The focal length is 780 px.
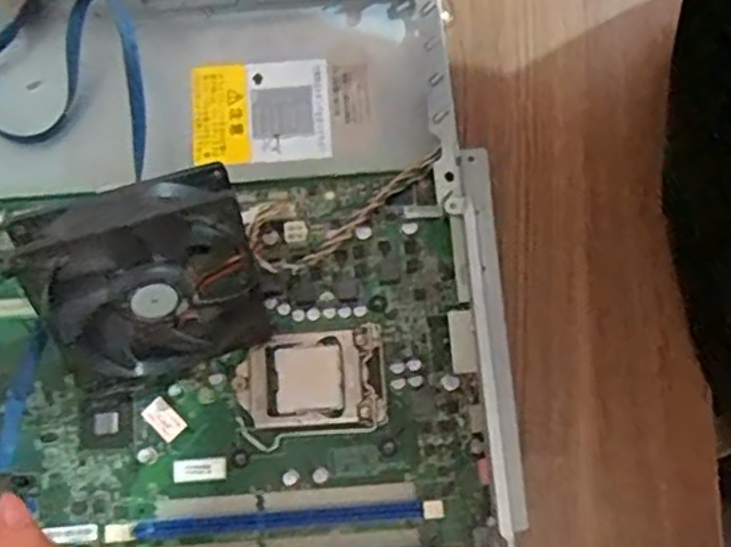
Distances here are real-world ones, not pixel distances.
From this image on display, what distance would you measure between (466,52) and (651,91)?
0.338ft

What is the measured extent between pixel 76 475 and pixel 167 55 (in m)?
0.226

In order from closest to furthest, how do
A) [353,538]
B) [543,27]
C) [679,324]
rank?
1. [353,538]
2. [679,324]
3. [543,27]

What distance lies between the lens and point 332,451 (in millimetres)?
372

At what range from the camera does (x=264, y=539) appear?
0.360 m

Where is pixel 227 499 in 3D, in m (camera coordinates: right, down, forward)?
(-0.065, 0.107, 0.365)

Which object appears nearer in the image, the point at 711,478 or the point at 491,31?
the point at 711,478

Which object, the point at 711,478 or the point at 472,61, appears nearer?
the point at 711,478

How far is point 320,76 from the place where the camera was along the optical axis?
433mm

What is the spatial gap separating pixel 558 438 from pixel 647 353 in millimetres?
66

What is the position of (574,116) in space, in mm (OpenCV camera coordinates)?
(113, -85, 425)

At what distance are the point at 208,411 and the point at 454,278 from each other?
0.452 ft

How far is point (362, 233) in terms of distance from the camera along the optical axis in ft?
1.281

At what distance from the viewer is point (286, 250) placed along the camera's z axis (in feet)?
1.305

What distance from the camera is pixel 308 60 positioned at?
437mm

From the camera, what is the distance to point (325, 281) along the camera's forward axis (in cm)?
39.4

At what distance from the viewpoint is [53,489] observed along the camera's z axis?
36.6 cm

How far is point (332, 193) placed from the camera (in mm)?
407

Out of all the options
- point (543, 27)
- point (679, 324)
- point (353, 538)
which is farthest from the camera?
point (543, 27)

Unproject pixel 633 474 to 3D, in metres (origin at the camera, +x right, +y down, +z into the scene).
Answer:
(0.130, 0.098, 0.378)

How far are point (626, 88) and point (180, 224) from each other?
258 mm

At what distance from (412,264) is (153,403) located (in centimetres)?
14.4
